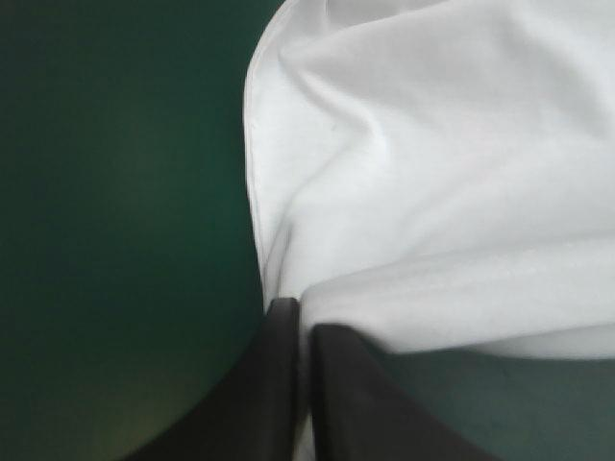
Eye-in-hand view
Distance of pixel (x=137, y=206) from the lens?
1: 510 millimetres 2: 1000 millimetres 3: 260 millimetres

3

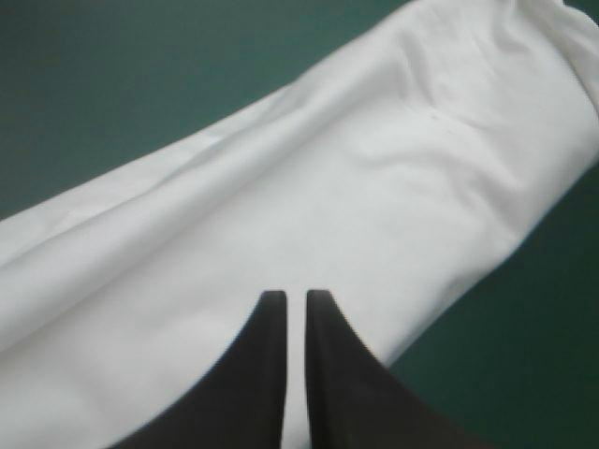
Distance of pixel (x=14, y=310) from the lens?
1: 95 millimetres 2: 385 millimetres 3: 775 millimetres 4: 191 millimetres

4

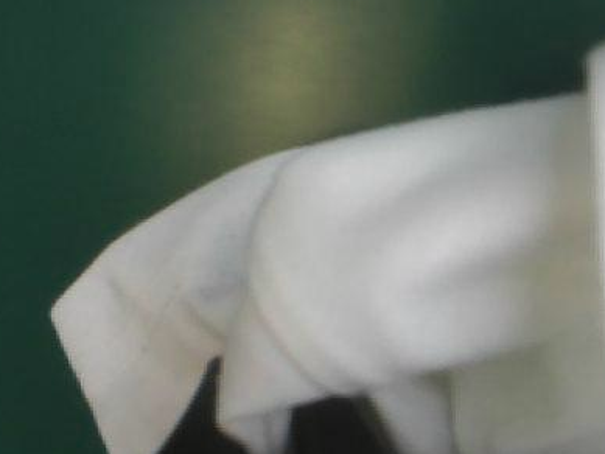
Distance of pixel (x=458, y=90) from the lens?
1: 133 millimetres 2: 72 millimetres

1

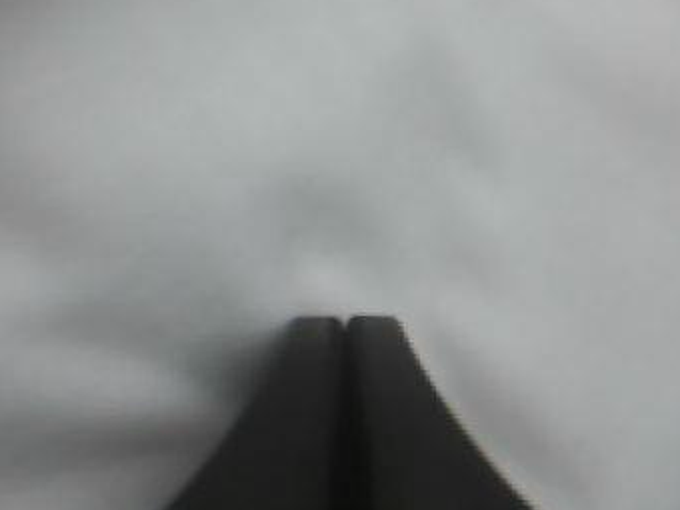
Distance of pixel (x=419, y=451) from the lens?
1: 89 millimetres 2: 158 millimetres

1

